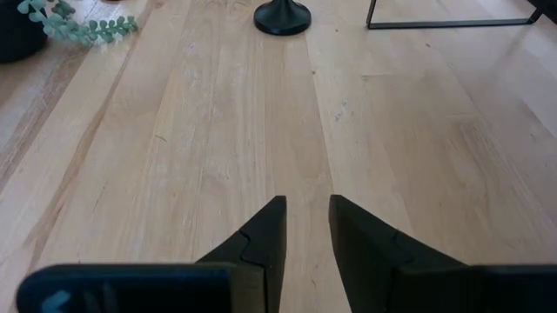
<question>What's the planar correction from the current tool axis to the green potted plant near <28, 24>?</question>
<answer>left by 259 mm, up by 84 mm</answer>
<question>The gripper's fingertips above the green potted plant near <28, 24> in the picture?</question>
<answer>no</answer>
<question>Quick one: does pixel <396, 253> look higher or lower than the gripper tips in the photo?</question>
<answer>lower</answer>
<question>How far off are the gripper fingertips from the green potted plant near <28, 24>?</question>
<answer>around 343 mm</answer>
